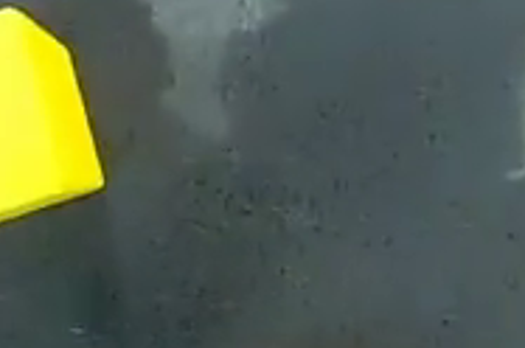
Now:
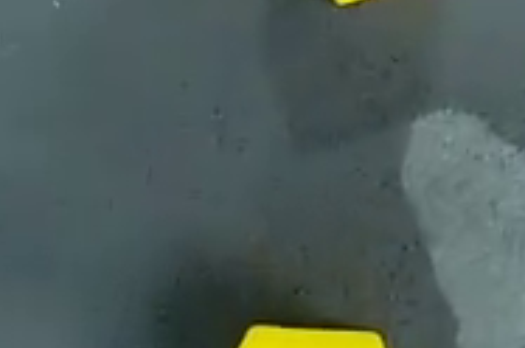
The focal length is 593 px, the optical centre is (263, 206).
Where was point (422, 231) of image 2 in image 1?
out of view
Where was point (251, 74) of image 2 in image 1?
out of view
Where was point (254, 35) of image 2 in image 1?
out of view
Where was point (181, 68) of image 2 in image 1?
out of view
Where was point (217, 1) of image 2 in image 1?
out of view
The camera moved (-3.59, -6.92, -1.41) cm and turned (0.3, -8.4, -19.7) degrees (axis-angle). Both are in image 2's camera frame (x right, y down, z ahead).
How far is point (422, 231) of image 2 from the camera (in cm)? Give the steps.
In image 1: out of view, so can't triangulate
Depth by eye: about 12.8 cm
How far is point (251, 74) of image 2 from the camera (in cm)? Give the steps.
In image 1: out of view, so can't triangulate
Depth by eye: about 13.1 cm
